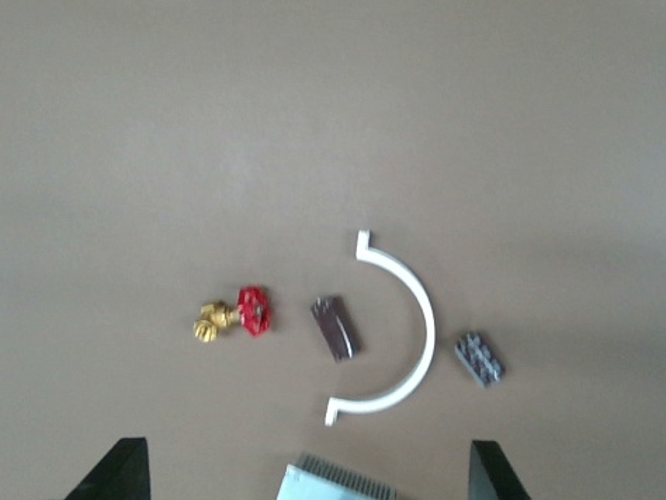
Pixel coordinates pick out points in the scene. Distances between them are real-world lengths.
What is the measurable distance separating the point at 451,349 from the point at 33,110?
0.517 metres

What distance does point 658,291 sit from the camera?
0.505 meters

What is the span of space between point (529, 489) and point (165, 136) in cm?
52.3

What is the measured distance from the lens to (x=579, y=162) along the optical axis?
50.9 centimetres

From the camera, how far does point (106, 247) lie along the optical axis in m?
0.600

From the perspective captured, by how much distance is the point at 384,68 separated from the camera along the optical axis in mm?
533

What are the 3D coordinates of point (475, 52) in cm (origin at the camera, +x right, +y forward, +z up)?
(13.5, 51.7, 18.7)

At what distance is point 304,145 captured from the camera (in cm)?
55.3

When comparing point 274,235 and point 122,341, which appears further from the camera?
point 122,341

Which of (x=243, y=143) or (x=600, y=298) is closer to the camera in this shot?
(x=600, y=298)

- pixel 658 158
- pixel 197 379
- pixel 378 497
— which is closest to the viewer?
pixel 658 158

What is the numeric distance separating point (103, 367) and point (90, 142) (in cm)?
24.9

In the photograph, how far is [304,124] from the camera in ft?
1.808

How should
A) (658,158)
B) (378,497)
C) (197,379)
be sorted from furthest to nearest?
(197,379) > (378,497) > (658,158)

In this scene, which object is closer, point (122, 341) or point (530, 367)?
point (530, 367)

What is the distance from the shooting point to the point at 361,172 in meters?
0.545

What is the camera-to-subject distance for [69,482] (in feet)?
2.071

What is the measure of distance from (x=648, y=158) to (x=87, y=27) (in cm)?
57.8

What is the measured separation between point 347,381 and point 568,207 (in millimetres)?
279

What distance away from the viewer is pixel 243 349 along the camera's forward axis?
1.908 ft

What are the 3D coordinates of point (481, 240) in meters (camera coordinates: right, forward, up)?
(0.145, 0.530, 0.009)

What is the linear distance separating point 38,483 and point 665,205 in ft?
2.442

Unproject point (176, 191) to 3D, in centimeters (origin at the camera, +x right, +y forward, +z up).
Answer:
(-16.6, 58.1, 6.1)
